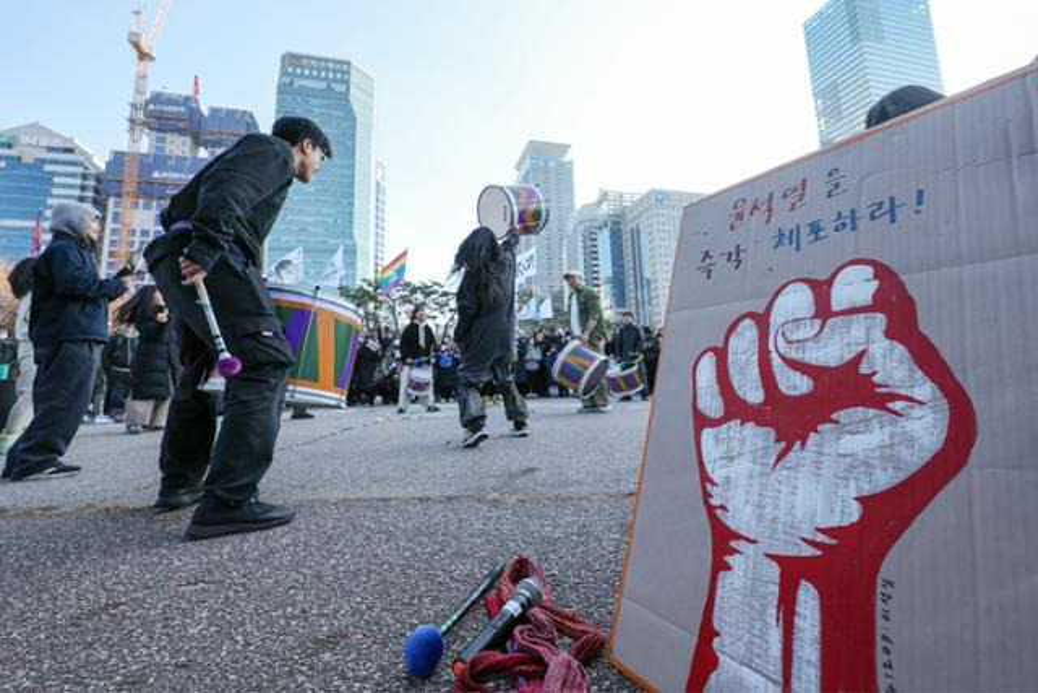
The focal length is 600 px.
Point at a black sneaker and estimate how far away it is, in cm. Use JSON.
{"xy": [235, 518], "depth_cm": 187.1}
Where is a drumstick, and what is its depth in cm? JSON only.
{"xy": [218, 336], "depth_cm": 184.6}
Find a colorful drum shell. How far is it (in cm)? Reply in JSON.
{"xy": [317, 344], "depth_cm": 248.1}
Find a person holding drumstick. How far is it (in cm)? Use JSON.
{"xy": [245, 322], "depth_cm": 192.7}
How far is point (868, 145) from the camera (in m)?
0.98
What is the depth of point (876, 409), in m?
0.89
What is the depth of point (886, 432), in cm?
87.1
